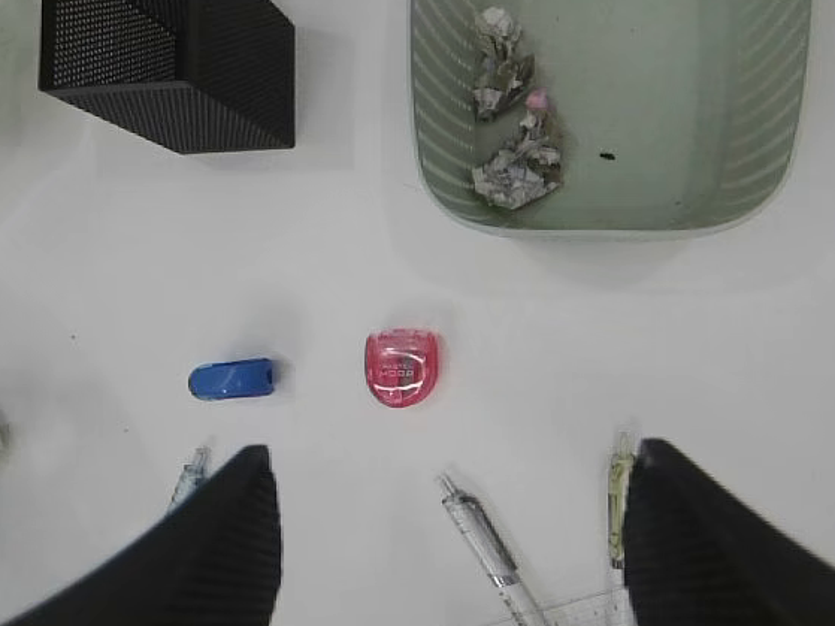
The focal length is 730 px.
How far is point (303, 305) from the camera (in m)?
0.41
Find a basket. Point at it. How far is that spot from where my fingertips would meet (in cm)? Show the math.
Where the fingertips would meet: at (447, 461), depth ≈ 12.1 cm
Basket: at (761, 129), depth ≈ 32.4 cm
Ahead = object depth − fingertip depth = 32.4 − 12.1 = 20.3 cm
Right of the fingertips ≈ 13.6 cm
Down from the fingertips ≈ -10.4 cm
Distance = √(ahead² + right² + down²) = √(20.3² + 13.6² + (-10.4)²) = 26.6 cm
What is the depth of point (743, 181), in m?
0.33
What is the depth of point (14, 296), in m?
0.44
